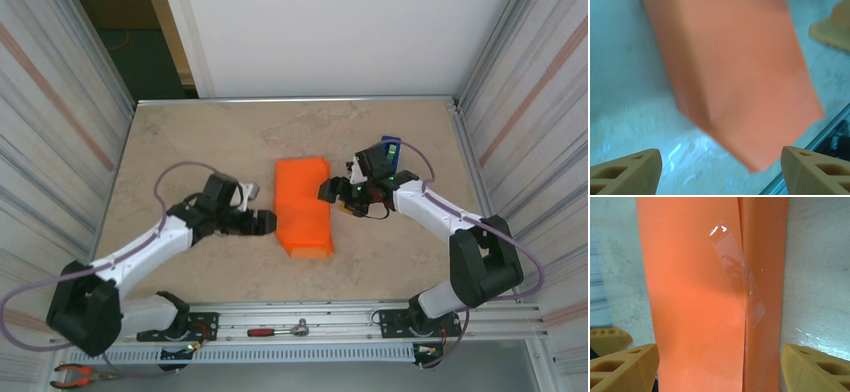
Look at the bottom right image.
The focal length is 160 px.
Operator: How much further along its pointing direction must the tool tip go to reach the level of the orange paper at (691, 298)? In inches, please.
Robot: Approximately 2.4 inches.
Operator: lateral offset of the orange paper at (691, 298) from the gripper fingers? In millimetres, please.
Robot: Roughly 27 millimetres to the left for the orange paper at (691, 298).
